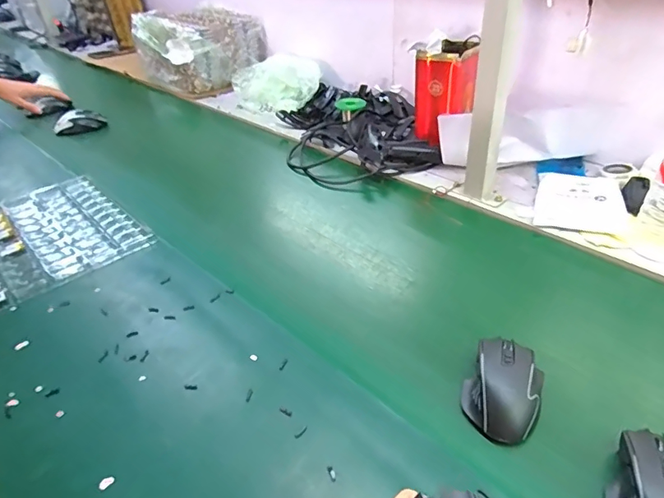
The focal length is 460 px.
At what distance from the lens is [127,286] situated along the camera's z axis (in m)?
0.65

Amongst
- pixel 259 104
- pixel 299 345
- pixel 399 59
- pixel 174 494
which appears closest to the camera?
pixel 174 494

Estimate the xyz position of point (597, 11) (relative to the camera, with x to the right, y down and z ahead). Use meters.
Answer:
(0.451, -0.405, 0.755)

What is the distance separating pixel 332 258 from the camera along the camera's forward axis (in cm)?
67.8

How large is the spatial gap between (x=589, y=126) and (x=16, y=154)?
1197 mm

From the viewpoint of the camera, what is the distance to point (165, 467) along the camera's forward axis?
1.405ft

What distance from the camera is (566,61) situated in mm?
834

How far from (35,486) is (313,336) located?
0.29 metres

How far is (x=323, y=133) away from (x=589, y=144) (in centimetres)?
52.9

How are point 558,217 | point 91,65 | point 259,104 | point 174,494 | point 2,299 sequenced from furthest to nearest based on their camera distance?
1. point 91,65
2. point 259,104
3. point 558,217
4. point 2,299
5. point 174,494

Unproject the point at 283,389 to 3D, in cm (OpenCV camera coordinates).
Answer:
(-5.0, 14.8, 48.5)

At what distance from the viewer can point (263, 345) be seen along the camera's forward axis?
0.54 meters

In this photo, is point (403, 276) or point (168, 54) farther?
point (168, 54)

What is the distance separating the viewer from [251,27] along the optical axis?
4.519ft

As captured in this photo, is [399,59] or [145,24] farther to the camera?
[145,24]

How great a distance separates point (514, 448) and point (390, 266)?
295 millimetres

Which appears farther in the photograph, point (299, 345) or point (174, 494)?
point (299, 345)

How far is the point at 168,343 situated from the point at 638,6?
873 millimetres

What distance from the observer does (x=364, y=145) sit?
87.8 cm

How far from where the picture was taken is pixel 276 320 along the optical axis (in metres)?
0.57

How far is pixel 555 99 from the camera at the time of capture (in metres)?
0.87

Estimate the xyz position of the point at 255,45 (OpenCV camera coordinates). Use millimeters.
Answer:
(-226, -611, 1396)

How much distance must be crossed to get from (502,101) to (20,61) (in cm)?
194.9
